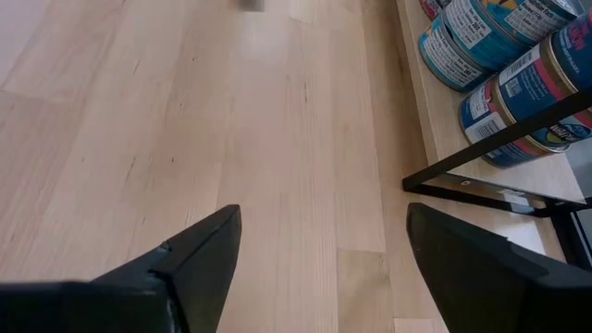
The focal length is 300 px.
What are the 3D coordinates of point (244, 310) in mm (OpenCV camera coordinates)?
(-32, 90, 189)

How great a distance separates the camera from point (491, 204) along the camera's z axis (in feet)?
1.036

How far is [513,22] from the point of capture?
23.4 centimetres

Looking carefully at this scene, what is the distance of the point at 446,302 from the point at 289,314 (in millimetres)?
136

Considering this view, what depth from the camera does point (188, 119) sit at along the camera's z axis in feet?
0.746

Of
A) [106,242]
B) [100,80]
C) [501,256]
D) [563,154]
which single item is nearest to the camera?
[501,256]

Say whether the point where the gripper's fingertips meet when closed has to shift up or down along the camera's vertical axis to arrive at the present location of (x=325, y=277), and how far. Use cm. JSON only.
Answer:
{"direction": "down", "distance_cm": 6.1}

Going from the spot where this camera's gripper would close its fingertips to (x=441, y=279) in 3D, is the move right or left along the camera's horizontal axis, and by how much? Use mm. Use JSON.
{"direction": "right", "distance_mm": 31}

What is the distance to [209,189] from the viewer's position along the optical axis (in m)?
0.212

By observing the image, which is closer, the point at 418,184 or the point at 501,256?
the point at 501,256

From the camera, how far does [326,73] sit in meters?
0.305

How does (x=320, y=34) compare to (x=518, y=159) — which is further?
(x=320, y=34)

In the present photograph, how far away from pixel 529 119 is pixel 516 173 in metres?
0.124

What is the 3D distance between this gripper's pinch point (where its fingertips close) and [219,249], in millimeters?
40

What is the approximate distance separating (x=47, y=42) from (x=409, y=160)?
12.26 inches

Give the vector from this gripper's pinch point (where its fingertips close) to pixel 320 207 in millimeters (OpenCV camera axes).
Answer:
(9, 14, 130)

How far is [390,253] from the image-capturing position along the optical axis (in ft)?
0.808

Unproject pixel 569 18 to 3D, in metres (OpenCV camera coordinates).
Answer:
(0.202, -0.109, 0.222)

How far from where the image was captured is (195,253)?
0.232ft

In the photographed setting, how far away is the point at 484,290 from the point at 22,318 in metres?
0.084

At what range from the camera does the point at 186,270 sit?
0.219ft

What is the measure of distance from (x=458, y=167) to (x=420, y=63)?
11.1 cm

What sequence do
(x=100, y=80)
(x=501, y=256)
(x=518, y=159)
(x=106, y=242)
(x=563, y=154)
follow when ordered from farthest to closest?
(x=563, y=154)
(x=518, y=159)
(x=100, y=80)
(x=106, y=242)
(x=501, y=256)

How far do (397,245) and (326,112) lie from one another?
0.133 meters

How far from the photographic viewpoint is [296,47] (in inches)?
11.97

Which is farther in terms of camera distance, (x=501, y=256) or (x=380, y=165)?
(x=380, y=165)

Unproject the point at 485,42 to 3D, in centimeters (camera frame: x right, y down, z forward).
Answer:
(16.0, -10.4, 25.2)
